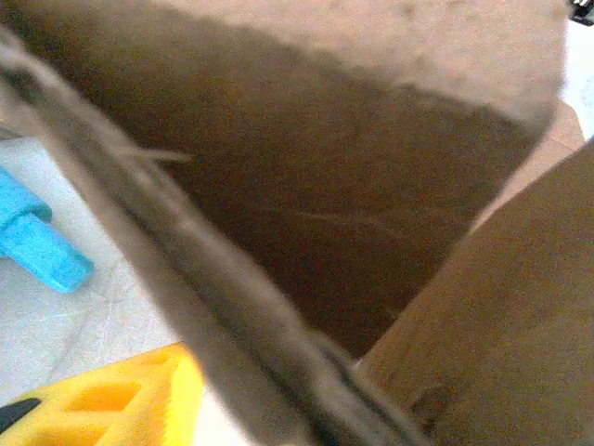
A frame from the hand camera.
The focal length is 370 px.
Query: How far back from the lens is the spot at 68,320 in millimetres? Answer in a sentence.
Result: The spot at 68,320 is at a depth of 170 mm.
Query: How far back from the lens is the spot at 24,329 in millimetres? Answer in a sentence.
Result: The spot at 24,329 is at a depth of 165 mm.
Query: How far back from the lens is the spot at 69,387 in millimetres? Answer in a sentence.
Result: The spot at 69,387 is at a depth of 68 mm.
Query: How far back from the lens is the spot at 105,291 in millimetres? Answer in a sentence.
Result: The spot at 105,291 is at a depth of 179 mm.
